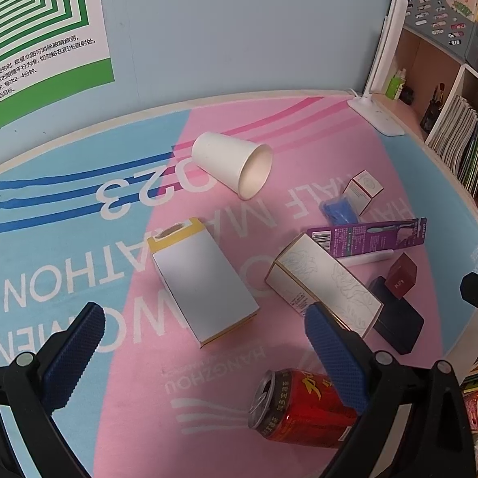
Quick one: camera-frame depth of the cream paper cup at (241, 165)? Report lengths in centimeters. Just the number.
25.9
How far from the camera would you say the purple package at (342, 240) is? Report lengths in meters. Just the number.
0.258
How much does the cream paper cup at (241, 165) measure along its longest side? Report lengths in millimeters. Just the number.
103
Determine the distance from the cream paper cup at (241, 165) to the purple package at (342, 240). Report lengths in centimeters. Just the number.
14.5
